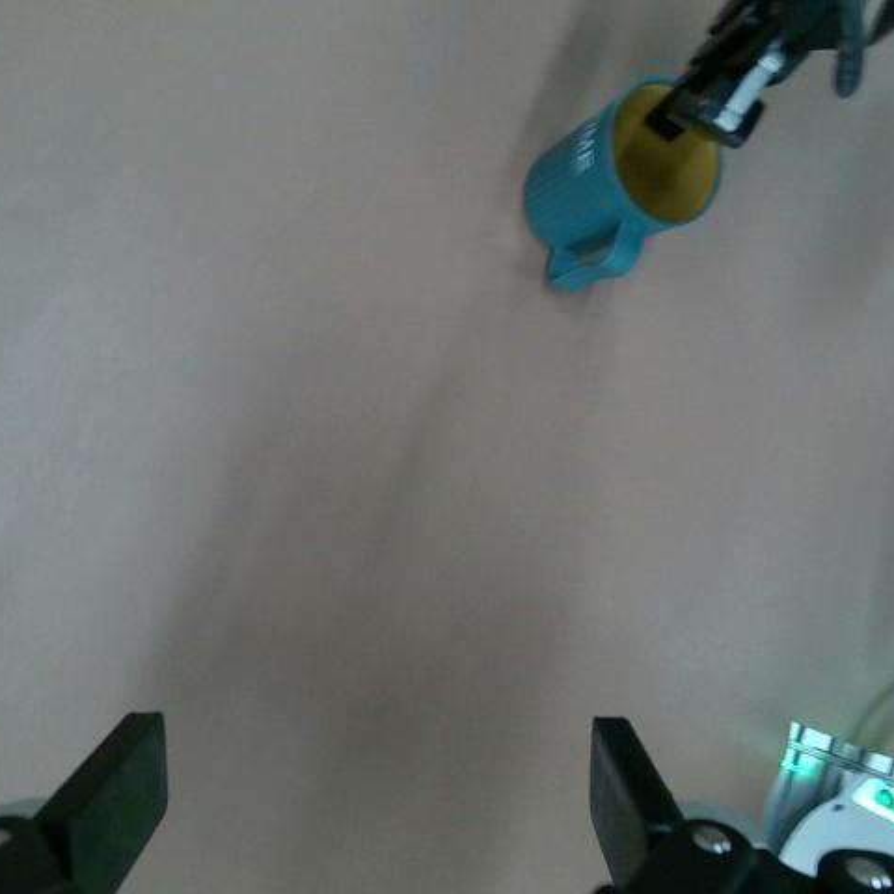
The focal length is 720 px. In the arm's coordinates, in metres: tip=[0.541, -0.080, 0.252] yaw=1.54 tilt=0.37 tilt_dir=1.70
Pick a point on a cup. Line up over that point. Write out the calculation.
Cup: pixel (613, 185)
Going straight down, the gripper lands at: (246, 556)
Error right in the image ~ 0.187 m
Error up in the image ~ 0.198 m
Image right, in the arm's axes = (cos(yaw), sin(yaw)) = (cos(1.54), sin(1.54)) = (0.031, 1.000)
Image up, in the arm's axes = (-sin(yaw), cos(yaw)) = (-1.000, 0.031)
Move = error right * image right + error up * image up = 0.187 * (0.031, 1.000) + 0.198 * (-1.000, 0.031) = (-0.192, 0.193) m
Goal = tip + move = (0.541, -0.080) + (-0.192, 0.193) = (0.349, 0.113) m
Distance to move = sqrt((-0.192)**2 + 0.193**2) = 0.272 m
Lined up before the move (within 0.02 m)? 0.272 >= 0.02, so no
